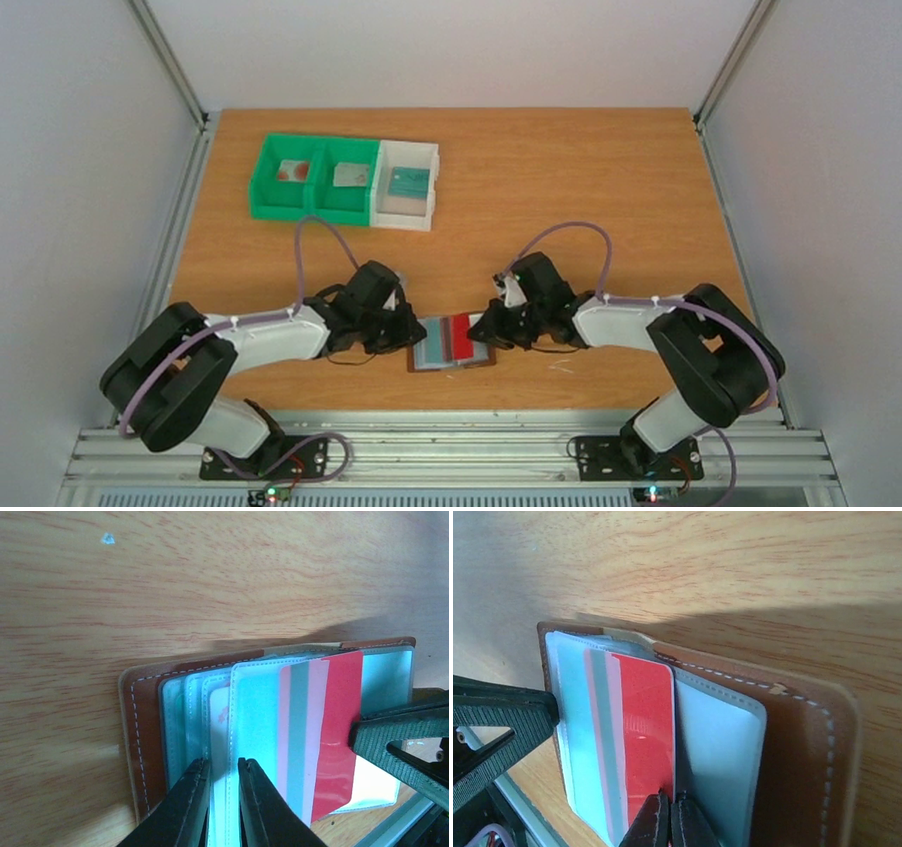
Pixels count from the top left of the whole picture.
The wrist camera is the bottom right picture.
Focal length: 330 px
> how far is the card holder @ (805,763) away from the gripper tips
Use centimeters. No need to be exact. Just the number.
4
